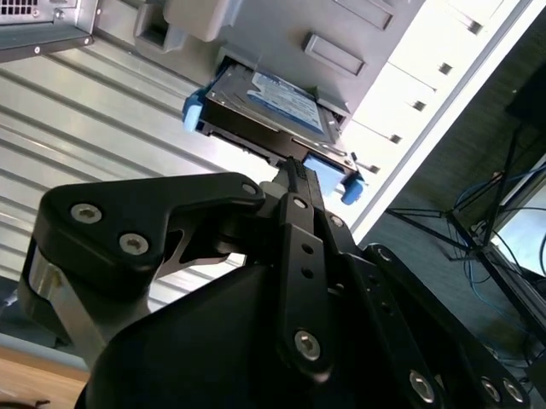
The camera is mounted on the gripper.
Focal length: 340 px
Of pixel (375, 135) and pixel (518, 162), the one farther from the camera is pixel (518, 162).
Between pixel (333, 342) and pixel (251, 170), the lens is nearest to pixel (333, 342).
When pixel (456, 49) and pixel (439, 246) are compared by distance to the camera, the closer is pixel (456, 49).
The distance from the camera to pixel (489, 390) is eight centimetres.
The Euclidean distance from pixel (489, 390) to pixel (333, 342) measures four centimetres.
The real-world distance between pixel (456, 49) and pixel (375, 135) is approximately ten centimetres.
